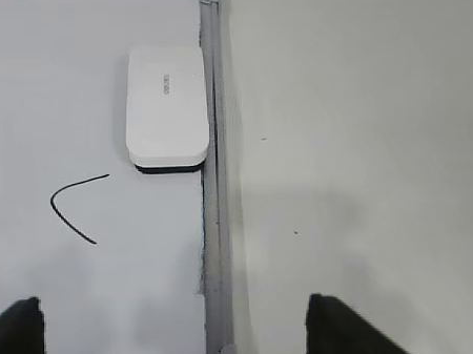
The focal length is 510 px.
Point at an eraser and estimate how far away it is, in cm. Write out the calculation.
Position in the image: (167, 105)
Endpoints: (126, 106), (206, 102)
Size in pixels = sqrt((206 - 126)**2 + (106 - 102)**2) = 80 px
True size ~ 6.1 cm
Depth = focal length * true size / size in pixels = 510 * 6.1 / 80 = 38.9 cm
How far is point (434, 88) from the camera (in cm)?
45.7
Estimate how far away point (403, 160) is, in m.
0.409
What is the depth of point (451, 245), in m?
0.363
